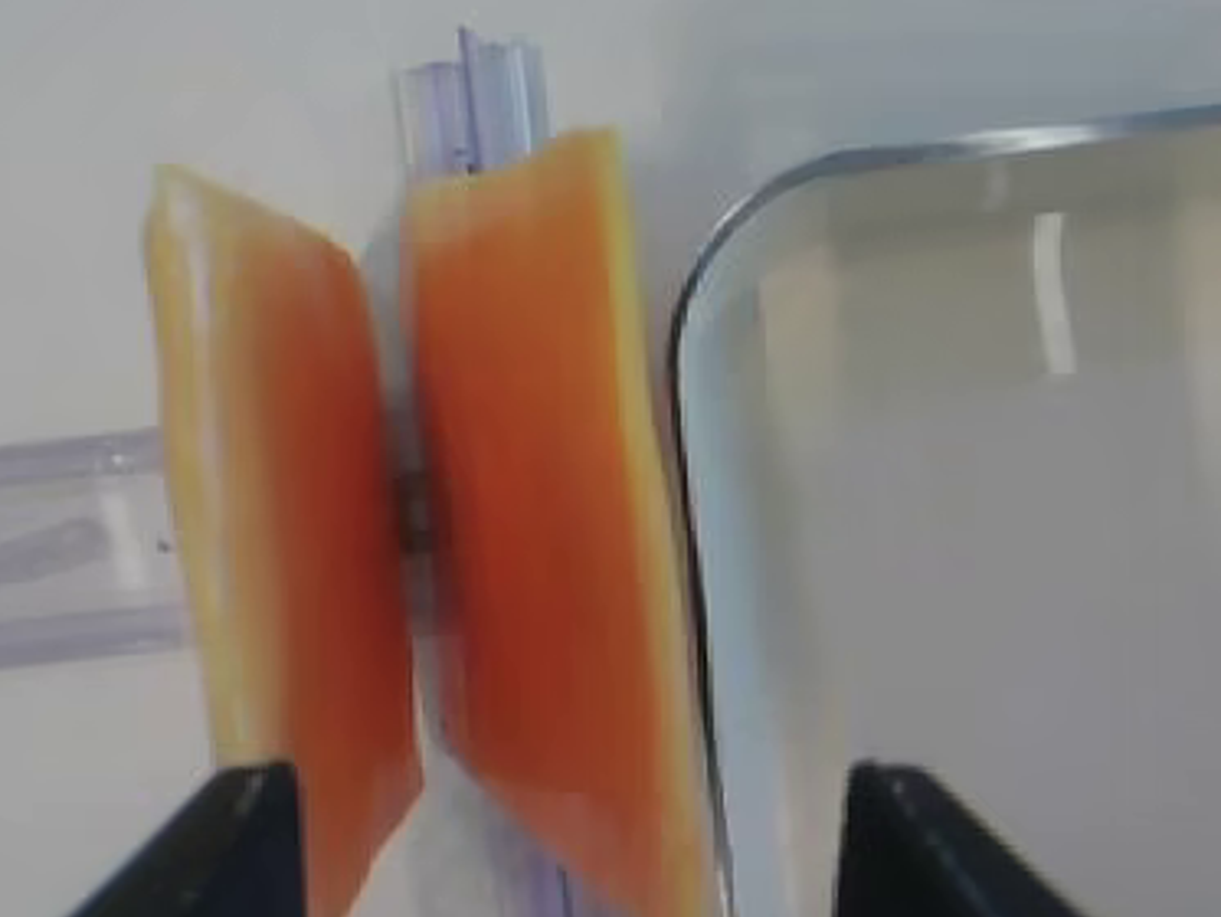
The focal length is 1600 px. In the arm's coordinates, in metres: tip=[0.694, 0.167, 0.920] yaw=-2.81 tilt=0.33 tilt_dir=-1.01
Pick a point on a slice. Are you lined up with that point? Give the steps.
Slice: at (276, 447)
Going straight down, the gripper lands at: (601, 697)
Offset right in the picture ~ -0.035 m
Offset up in the picture ~ 0.026 m
Picture right, in the arm's axes = (cos(yaw), sin(yaw)) = (cos(-2.81), sin(-2.81)) = (-0.946, -0.326)
Picture up, in the arm's axes = (-sin(yaw), cos(yaw)) = (0.326, -0.946)
Move = offset right * picture right + offset up * picture up = -0.035 * (-0.946, -0.326) + 0.026 * (0.326, -0.946) = (0.042, -0.013) m
New position = tip + move = (0.694, 0.167) + (0.042, -0.013) = (0.736, 0.154) m
Distance to move = sqrt(0.042**2 + (-0.013)**2) = 0.044 m
Lined up (within 0.02 m)? 0.044 >= 0.02, so no
